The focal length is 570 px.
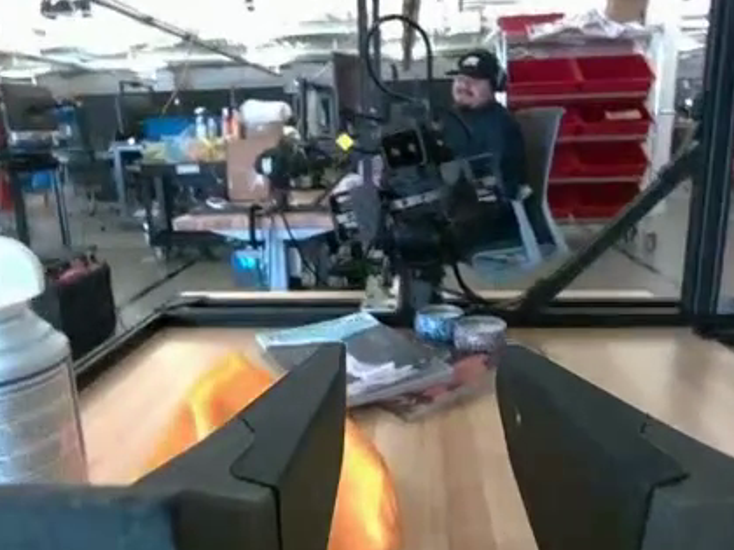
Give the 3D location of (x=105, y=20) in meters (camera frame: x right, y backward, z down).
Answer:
(-2.416, -5.189, -2.362)

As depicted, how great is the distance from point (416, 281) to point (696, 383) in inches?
13.66

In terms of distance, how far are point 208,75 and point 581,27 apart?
3.332 metres

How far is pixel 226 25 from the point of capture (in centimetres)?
522.0

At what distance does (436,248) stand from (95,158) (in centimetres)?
534.4

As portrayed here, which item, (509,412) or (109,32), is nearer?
(509,412)

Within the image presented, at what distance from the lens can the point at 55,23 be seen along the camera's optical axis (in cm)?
515.9

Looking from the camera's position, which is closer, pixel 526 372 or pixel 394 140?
pixel 526 372

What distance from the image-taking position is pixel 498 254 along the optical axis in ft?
8.156

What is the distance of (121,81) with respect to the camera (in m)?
5.292

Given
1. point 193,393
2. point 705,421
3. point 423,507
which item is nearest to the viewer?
point 193,393

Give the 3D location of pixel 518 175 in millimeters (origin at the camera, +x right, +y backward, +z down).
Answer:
(659, -2459, -435)

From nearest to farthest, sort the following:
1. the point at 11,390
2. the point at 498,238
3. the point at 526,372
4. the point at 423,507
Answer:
the point at 526,372
the point at 11,390
the point at 423,507
the point at 498,238

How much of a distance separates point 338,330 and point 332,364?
0.654 meters

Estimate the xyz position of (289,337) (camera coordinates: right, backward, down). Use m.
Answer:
(-0.100, -0.733, 0.081)

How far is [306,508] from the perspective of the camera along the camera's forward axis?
0.069 m

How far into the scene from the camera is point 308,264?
8.848 ft

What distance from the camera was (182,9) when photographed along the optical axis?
517.8 cm

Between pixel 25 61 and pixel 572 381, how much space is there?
6.300m

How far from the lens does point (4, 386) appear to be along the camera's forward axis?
0.877 feet

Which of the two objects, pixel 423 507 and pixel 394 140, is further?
pixel 394 140

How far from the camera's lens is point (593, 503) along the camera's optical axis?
7.1 centimetres

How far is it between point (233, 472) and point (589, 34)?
522.4 centimetres
